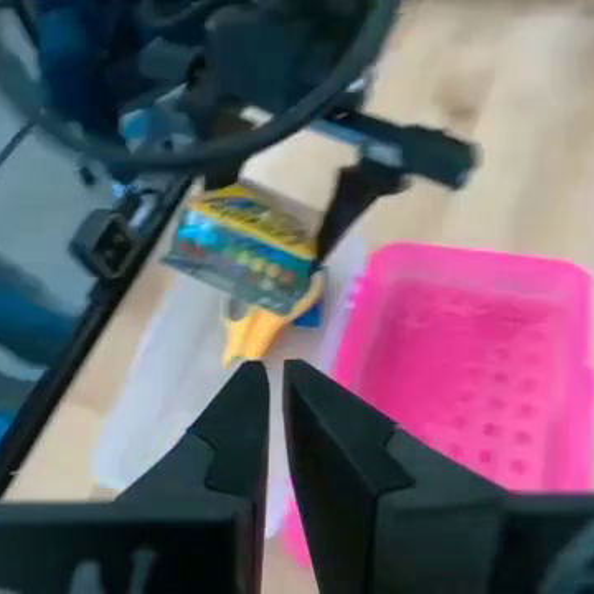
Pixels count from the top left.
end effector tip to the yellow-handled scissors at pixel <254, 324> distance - 28.2 centimeters
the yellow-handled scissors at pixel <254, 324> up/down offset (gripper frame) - 10.2 centimeters down
